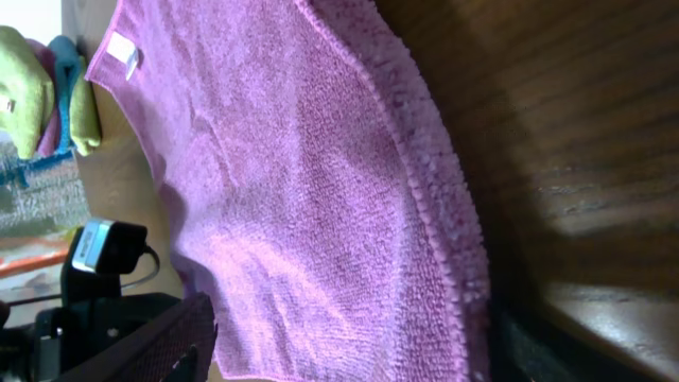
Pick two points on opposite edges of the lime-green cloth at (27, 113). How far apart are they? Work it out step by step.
Real span: about 16.2 cm
Edge pixels: (27, 42), (27, 158)
Span in pixels = 158 - 42 = 116 px
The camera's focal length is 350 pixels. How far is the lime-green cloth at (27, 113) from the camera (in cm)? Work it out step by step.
Distance = focal length * real span / span in pixels = 350 * 16.2 / 116 = 48.9 cm
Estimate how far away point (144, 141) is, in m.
0.31
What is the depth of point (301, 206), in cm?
14.1
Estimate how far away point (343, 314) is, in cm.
13.5
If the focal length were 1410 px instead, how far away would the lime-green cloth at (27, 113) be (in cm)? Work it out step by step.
Distance = focal length * real span / span in pixels = 1410 * 16.2 / 116 = 196.9 cm
